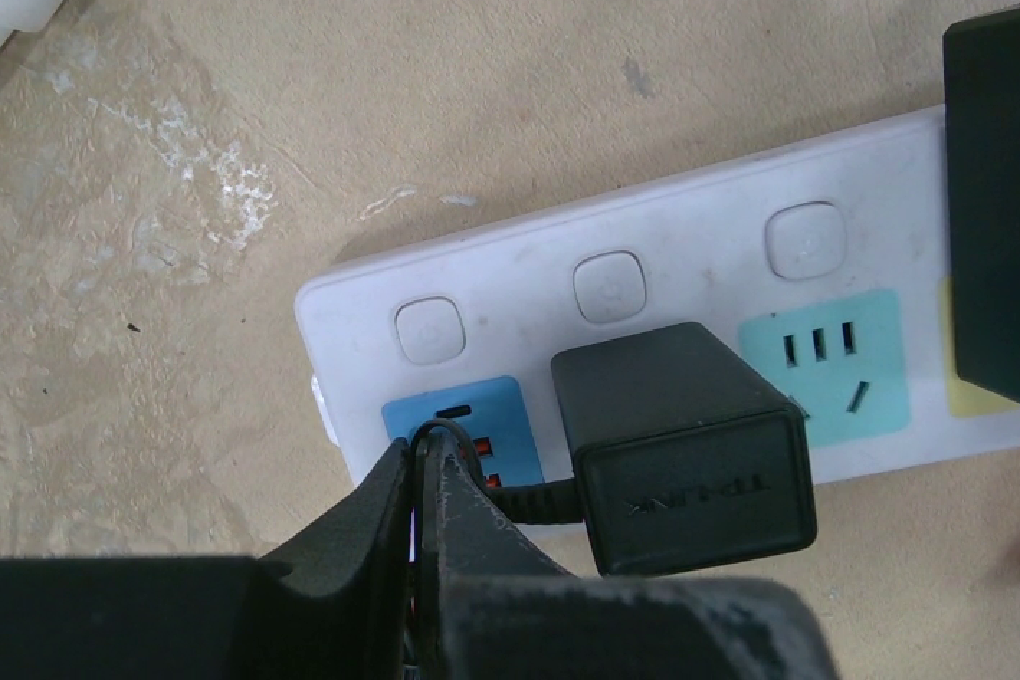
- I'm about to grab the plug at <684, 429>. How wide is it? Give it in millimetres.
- Maybe 36 mm.
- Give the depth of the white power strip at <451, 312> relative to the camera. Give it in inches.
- The camera is 5.5 in from the white power strip at <451, 312>.
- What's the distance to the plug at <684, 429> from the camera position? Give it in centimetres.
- 9.6 cm or so.
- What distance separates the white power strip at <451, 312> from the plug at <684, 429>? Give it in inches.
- approx 2.4 in
